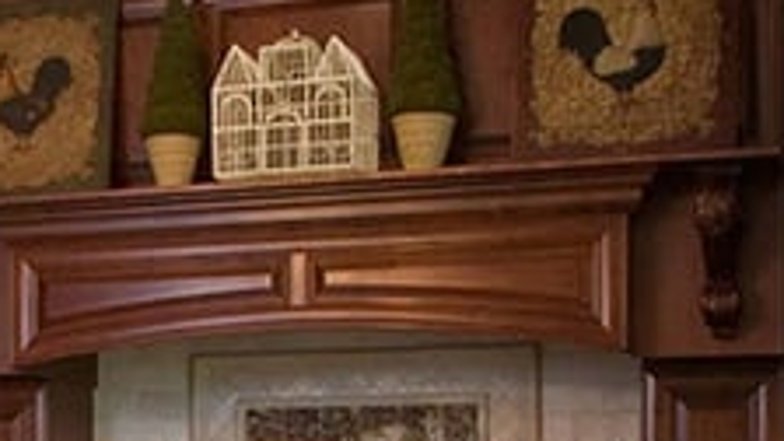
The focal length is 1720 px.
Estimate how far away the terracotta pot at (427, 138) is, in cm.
408.2
